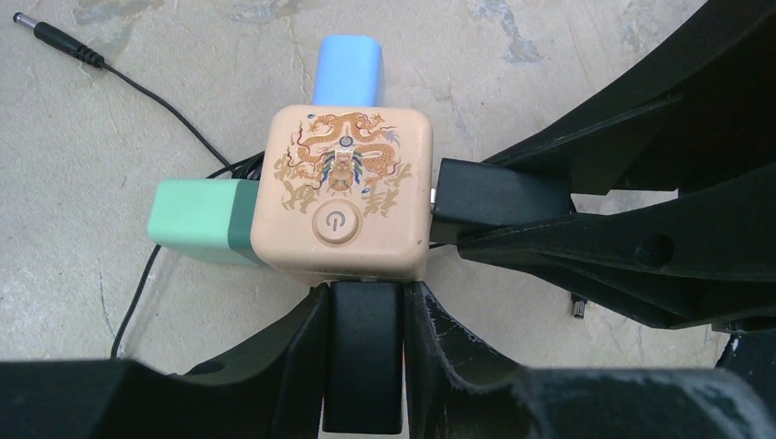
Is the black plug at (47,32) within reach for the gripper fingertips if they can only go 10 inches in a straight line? yes
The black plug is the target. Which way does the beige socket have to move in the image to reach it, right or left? left
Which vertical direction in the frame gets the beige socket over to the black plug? up
